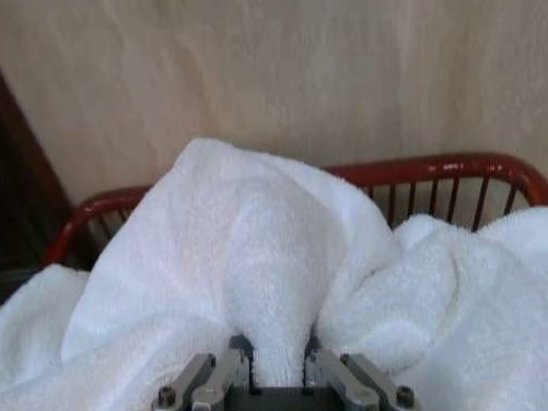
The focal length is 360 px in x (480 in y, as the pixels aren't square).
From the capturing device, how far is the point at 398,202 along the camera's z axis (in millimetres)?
310

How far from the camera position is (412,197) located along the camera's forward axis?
303 millimetres

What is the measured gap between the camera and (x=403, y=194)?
1.003 feet

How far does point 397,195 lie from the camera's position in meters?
0.307

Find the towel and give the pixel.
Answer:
(263, 279)
